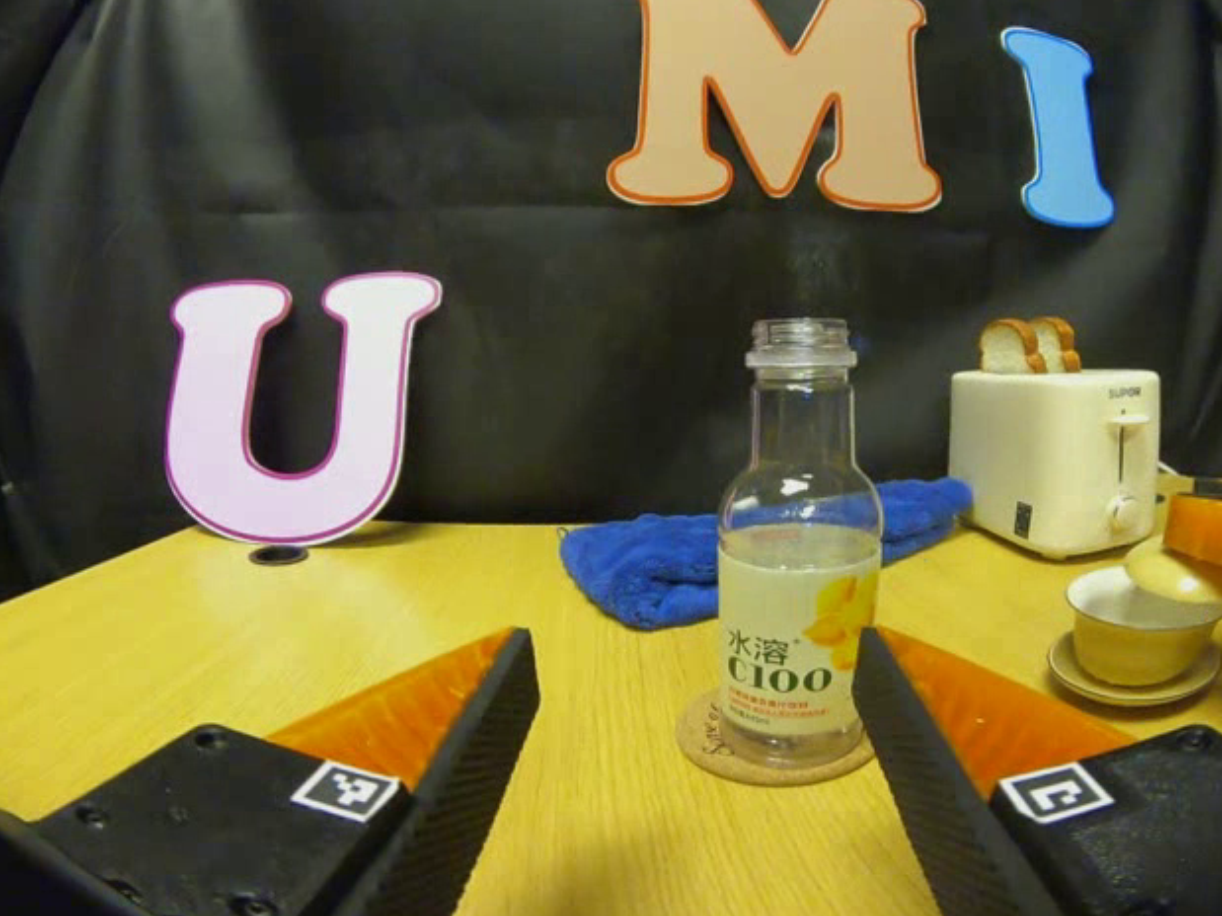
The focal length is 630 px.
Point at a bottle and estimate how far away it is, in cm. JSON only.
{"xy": [798, 571], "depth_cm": 19.3}
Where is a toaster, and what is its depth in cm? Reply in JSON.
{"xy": [1055, 457], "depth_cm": 41.1}
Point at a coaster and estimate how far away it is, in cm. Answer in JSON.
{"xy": [774, 755], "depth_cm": 20.1}
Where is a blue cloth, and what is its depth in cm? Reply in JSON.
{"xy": [674, 567], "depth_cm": 38.0}
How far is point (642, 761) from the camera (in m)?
0.215
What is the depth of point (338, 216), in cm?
53.1
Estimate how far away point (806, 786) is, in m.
0.193
